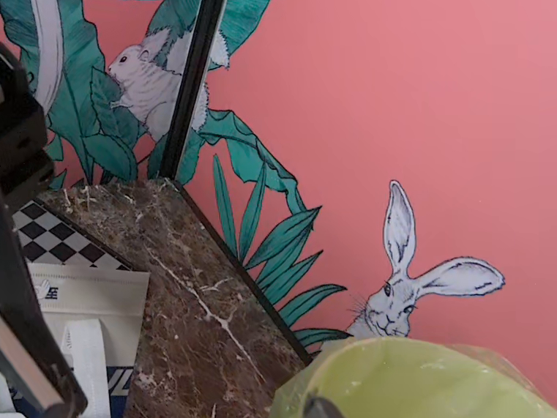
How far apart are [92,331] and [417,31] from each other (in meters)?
0.50

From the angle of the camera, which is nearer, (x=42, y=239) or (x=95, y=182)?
(x=42, y=239)

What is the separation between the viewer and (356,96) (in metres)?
0.71

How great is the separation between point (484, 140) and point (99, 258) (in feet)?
1.77

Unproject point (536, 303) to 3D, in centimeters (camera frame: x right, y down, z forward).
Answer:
(26.1, 8.7, 59.9)

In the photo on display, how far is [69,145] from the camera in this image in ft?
2.82

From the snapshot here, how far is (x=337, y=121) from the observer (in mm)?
740

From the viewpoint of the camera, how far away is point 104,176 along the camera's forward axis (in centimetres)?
96.1

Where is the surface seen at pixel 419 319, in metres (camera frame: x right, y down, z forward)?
(0.168, 0.125, 0.694)

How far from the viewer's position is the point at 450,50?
0.62 m

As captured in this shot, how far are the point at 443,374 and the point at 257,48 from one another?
0.56m

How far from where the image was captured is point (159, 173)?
40.80 inches

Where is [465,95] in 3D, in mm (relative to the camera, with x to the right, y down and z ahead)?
(209, -127, 614)

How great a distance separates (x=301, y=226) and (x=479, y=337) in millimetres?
273

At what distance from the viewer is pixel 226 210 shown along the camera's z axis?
3.054 ft

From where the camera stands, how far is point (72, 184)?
3.033 ft

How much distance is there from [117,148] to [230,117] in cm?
24.3

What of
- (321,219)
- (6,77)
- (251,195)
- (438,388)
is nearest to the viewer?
(6,77)

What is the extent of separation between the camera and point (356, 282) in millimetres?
752

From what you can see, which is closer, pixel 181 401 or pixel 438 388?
pixel 438 388

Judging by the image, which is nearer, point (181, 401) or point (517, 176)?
point (517, 176)

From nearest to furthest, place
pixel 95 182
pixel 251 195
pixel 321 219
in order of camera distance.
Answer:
pixel 321 219 < pixel 251 195 < pixel 95 182

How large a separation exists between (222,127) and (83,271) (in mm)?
563
